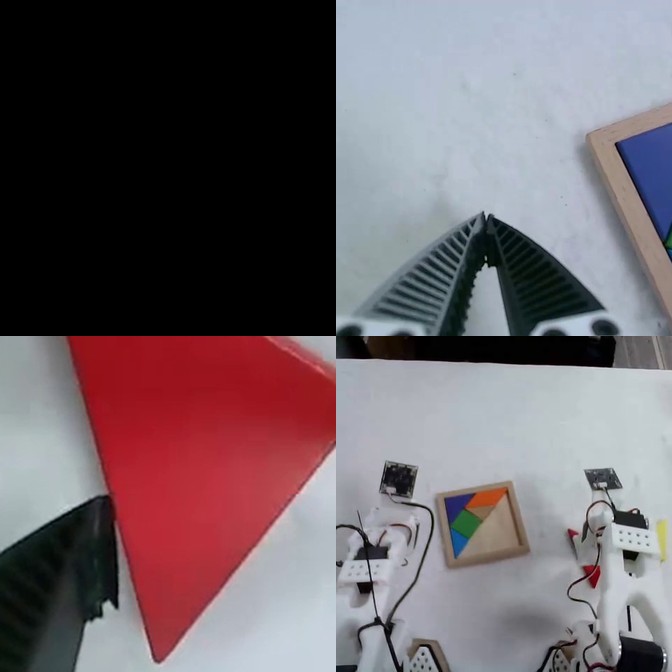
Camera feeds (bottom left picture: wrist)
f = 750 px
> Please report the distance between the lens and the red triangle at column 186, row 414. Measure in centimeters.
13.2
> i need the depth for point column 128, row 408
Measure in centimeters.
13.2
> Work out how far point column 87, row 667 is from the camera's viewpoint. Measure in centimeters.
17.0
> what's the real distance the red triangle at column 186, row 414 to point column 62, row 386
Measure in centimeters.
2.4
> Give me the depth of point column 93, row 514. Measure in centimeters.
12.4
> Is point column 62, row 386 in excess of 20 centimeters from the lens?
no
